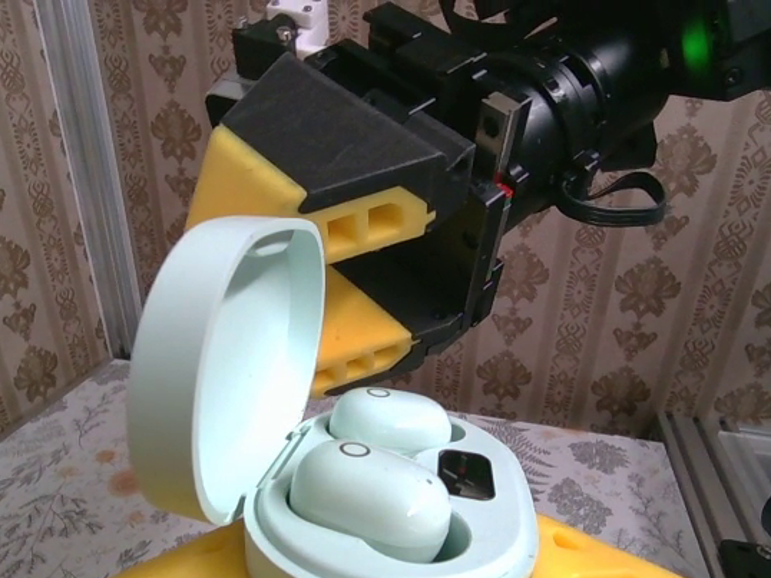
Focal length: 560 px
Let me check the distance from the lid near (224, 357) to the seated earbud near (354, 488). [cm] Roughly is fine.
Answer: ~4 centimeters.
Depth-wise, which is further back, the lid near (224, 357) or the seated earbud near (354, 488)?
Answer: The lid.
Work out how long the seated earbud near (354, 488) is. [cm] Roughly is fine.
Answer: ~2 centimeters.
